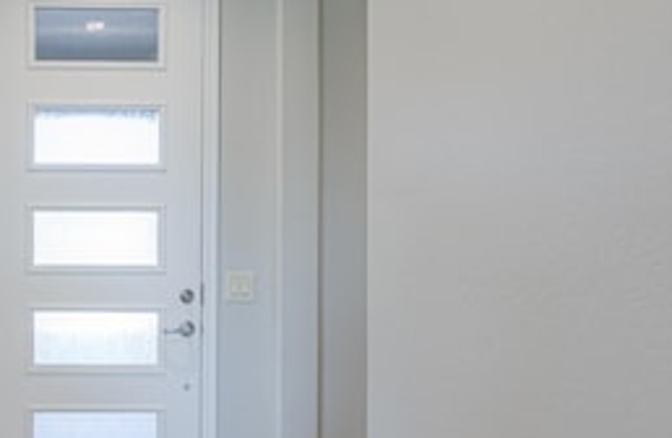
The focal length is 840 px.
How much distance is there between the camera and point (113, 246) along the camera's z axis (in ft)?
11.0

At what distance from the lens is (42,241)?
327 cm

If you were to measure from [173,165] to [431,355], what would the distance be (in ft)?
5.92

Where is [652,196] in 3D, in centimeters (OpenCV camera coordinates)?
(40, -3, 123)

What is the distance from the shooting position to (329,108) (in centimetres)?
353

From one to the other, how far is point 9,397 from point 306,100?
1.69 metres

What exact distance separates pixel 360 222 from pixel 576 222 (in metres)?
2.14

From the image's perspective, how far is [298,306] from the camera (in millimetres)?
3339

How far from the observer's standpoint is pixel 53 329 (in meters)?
3.28

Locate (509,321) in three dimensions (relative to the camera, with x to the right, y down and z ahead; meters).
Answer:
(0.29, 0.19, 1.58)

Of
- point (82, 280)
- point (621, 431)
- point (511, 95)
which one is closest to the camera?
point (621, 431)

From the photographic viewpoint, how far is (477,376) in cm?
169

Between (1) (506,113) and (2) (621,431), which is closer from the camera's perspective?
(2) (621,431)

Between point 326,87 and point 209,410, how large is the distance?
4.62 feet

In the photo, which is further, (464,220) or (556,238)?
(464,220)

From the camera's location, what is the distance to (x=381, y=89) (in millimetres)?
2244

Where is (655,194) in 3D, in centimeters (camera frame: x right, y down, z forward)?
(40, -3, 123)

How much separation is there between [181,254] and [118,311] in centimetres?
35

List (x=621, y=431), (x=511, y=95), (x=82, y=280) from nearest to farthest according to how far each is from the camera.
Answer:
1. (x=621, y=431)
2. (x=511, y=95)
3. (x=82, y=280)

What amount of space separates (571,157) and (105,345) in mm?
2381

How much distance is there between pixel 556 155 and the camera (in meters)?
1.47

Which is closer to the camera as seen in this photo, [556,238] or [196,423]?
[556,238]

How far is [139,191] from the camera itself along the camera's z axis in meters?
3.36
